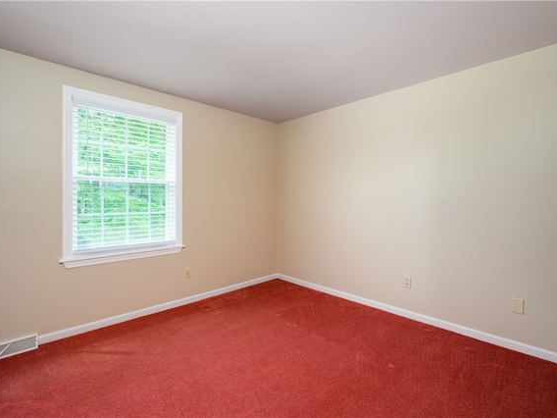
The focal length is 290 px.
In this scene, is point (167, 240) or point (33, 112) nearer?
point (33, 112)

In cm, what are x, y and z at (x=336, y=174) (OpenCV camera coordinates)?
(75, -45, 379)

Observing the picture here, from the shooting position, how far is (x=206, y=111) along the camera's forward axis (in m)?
3.60

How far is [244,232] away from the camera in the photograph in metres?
4.11

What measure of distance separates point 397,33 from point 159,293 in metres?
3.29

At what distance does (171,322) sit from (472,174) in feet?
10.6

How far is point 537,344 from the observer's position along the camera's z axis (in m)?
2.41

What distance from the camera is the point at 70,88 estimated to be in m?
2.55

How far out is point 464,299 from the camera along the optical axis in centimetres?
278

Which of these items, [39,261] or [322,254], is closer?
[39,261]

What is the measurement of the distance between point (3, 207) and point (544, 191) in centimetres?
431

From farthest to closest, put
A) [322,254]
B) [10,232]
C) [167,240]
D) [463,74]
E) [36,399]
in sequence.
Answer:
1. [322,254]
2. [167,240]
3. [463,74]
4. [10,232]
5. [36,399]

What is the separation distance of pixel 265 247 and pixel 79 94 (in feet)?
9.58

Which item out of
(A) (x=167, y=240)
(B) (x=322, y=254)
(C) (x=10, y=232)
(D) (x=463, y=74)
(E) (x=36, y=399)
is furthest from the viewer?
(B) (x=322, y=254)

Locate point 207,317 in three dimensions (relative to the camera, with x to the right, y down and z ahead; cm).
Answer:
(-76, 115, 308)

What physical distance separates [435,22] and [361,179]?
70.4 inches

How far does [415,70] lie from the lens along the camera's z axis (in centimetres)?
270

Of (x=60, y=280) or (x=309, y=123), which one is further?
(x=309, y=123)

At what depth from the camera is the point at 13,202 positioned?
7.58 feet

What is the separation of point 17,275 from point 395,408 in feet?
9.85

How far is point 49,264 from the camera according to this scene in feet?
8.19

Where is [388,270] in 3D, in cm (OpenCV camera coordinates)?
(123, 69, 332)

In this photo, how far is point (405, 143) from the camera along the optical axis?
3.15 m
